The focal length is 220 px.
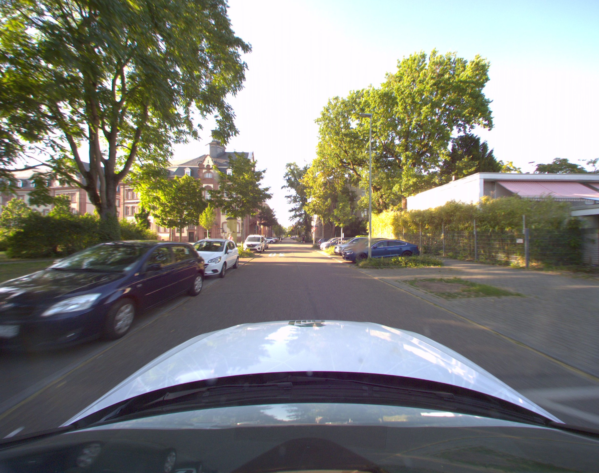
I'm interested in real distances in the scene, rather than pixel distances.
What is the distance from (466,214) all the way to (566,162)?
3389 centimetres

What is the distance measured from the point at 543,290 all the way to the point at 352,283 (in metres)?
5.06

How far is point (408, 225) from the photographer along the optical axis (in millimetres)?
18886

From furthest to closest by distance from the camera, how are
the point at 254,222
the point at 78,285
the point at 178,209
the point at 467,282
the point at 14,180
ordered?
the point at 254,222
the point at 178,209
the point at 14,180
the point at 467,282
the point at 78,285

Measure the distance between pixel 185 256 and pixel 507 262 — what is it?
44.8 ft

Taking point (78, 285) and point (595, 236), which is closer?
point (78, 285)

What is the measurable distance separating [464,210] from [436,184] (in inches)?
599

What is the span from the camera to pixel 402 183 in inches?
1014

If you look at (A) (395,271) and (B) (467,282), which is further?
(A) (395,271)

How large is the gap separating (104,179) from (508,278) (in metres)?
21.8

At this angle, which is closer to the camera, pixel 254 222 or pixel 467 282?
pixel 467 282

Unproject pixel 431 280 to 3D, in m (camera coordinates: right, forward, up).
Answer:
(4.41, 7.75, -1.55)

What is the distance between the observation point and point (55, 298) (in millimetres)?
2845

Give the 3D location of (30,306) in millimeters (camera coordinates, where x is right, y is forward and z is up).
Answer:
(-3458, 2836, -889)

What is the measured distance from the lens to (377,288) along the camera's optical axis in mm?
6862

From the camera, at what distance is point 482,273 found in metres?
8.82

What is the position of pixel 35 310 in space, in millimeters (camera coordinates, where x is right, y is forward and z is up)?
(-3367, 2819, -938)

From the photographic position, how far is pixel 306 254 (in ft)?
66.0

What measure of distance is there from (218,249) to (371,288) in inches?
244

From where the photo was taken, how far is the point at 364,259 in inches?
501

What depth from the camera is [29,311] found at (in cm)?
281

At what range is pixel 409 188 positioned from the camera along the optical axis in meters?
25.6

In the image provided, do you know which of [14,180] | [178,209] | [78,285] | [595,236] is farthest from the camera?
[178,209]
